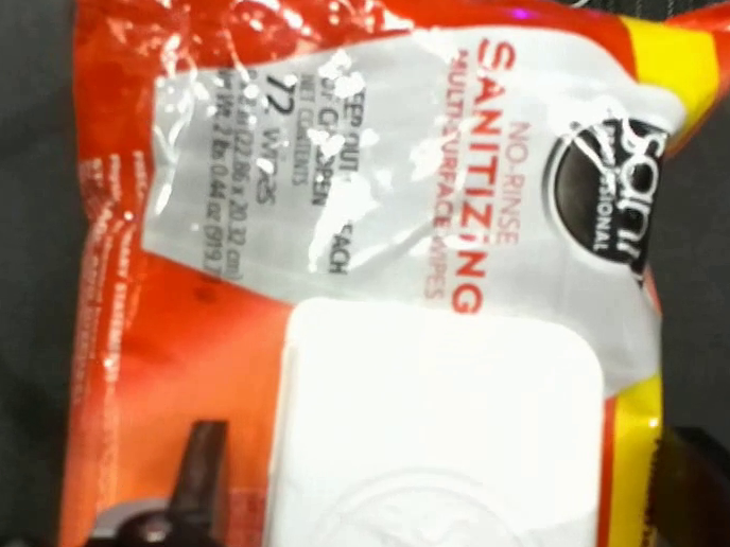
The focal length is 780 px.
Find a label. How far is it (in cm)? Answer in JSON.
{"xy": [420, 166], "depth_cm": 15.6}
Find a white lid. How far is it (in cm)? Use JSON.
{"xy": [439, 439], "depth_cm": 15.3}
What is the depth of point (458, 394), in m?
0.15
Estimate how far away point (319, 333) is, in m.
0.15
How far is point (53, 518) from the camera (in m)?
0.19
